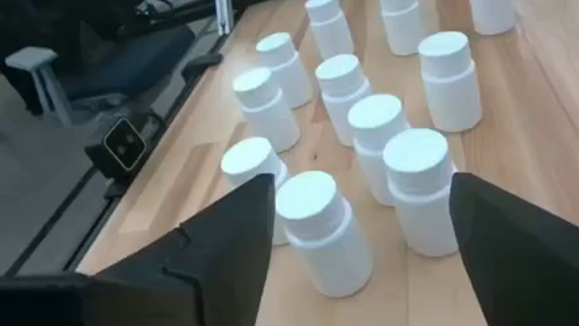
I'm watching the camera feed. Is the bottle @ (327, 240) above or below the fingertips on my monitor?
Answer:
below
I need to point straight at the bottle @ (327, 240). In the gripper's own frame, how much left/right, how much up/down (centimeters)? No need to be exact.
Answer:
1 to the left, then 9 down
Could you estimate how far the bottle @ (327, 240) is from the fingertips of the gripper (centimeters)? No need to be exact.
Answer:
13
